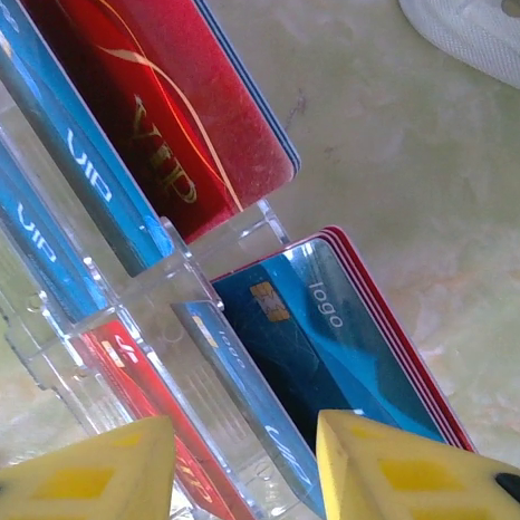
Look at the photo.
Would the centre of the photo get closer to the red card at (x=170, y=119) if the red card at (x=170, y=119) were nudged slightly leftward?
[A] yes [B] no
B
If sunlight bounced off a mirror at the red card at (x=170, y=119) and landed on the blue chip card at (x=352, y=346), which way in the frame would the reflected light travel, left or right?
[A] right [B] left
A
